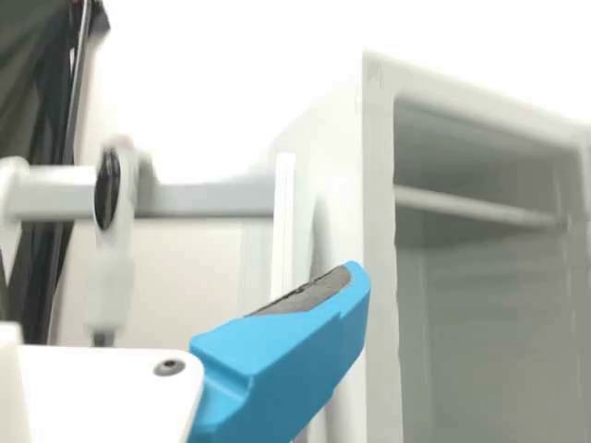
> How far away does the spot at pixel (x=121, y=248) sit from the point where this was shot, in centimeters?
33.5
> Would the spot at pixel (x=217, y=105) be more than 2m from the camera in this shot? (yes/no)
No.
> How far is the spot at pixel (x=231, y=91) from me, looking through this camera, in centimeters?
127.6
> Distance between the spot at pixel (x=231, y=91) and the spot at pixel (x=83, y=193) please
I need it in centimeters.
97.5
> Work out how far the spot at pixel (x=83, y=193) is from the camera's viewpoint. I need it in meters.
0.381
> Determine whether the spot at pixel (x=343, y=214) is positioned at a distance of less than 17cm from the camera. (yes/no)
No.
